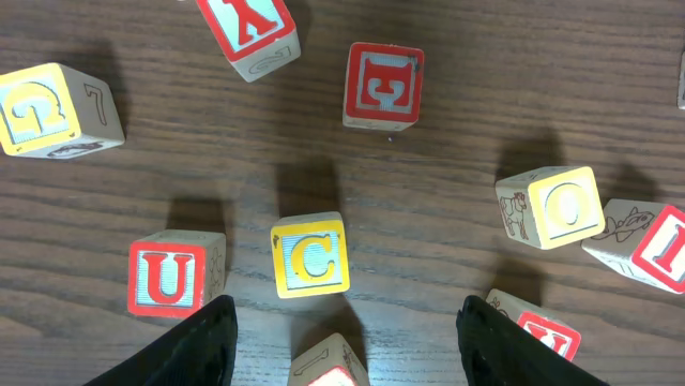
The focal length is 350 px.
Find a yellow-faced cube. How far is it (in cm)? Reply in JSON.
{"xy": [307, 236], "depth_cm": 14.0}
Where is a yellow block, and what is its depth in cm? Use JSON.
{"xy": [39, 119], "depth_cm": 13.3}
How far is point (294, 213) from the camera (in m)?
0.170
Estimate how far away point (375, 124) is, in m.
0.151
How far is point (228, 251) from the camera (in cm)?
17.0
